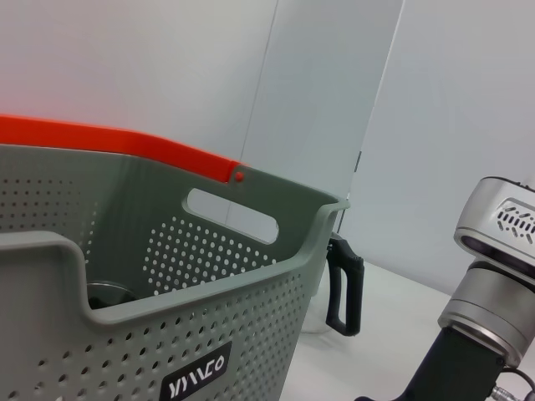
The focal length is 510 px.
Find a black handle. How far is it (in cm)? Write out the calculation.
Location: (340, 256)
Opposite edges: (344, 335), (345, 241)
Size in the image = √((345 - 344)² + (335 - 241)²) = 94 px
Actual size ≈ 10.9 cm
Distance from the camera = focal length · actual size / size in the image = 510 · 10.9 / 94 = 59.1 cm
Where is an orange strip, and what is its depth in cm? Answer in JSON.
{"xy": [25, 131], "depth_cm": 42.5}
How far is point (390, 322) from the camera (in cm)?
71.5
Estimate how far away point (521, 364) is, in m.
0.679
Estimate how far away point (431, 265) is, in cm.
95.2
